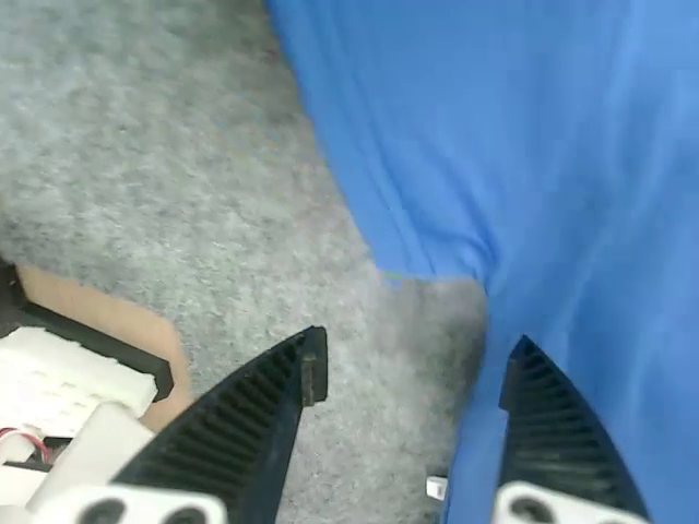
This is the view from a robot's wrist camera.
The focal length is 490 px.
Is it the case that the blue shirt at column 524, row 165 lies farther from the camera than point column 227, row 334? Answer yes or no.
No.

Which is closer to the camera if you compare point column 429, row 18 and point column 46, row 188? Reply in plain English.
Point column 429, row 18 is in front.

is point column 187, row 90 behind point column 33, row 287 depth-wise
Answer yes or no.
No.

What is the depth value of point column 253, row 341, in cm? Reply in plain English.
I'd estimate 19.8 centimetres.

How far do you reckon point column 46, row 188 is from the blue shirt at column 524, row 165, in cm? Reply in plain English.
Close to 15.9 centimetres.

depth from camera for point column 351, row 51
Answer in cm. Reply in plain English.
I'd say 14.9 centimetres.

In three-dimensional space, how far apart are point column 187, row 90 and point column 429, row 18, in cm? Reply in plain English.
7.6 centimetres

